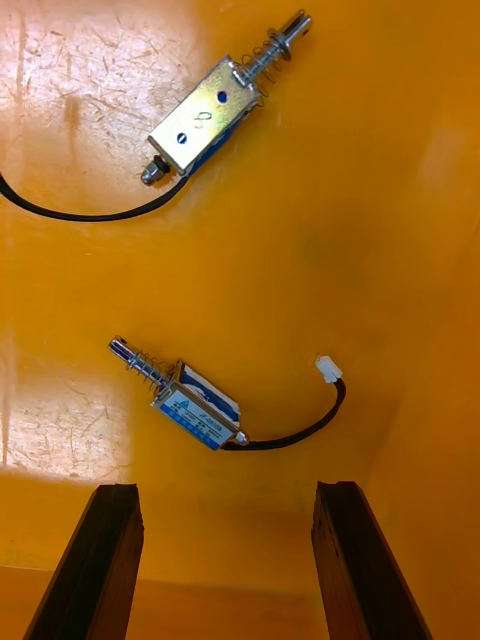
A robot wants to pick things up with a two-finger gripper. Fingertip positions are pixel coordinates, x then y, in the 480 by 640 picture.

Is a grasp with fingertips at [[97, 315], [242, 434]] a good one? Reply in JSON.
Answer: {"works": true}

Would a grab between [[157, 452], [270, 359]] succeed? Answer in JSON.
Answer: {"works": true}

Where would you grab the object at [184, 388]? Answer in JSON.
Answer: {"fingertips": [[143, 411], [208, 345]]}

